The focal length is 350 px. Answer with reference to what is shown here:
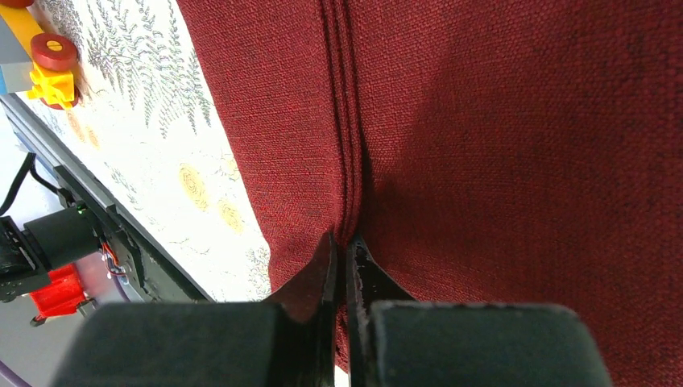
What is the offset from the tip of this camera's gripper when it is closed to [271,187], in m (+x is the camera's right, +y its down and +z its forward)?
(-0.032, -0.023, 0.006)

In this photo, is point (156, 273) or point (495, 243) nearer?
point (495, 243)

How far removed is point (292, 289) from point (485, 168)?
63 millimetres

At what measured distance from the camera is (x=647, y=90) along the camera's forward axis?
73 mm

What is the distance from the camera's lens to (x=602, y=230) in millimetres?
87

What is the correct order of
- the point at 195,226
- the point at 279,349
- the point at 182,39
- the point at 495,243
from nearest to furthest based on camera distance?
the point at 279,349
the point at 495,243
the point at 182,39
the point at 195,226

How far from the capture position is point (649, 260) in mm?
82

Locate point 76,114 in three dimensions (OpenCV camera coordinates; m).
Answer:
(-0.263, -0.082, 0.339)

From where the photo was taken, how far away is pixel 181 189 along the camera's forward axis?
255 mm

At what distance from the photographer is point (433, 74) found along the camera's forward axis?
10.0 centimetres

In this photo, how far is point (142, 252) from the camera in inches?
14.78

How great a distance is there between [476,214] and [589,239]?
29mm

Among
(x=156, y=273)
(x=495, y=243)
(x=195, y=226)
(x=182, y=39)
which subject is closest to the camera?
(x=495, y=243)

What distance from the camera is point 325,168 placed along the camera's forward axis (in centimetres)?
13.2

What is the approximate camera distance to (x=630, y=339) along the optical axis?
9.2cm

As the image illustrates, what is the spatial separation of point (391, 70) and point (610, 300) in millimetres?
88

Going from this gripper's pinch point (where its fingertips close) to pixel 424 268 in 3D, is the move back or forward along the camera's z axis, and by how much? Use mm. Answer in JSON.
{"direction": "back", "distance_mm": 21}

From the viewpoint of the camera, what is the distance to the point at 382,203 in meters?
0.129

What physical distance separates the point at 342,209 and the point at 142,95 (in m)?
0.186

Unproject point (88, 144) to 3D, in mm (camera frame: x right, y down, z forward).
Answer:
(-262, -54, 353)

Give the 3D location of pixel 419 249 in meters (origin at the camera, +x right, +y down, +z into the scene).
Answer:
(0.027, 0.019, 0.127)

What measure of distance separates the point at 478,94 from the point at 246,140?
0.327 ft

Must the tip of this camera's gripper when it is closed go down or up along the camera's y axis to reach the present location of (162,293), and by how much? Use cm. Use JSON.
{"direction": "down", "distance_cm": 8.8}

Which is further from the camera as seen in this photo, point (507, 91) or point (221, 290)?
point (221, 290)

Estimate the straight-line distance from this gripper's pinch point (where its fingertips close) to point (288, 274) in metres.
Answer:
0.040

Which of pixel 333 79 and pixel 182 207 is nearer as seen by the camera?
pixel 333 79

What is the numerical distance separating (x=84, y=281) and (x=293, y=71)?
875 mm
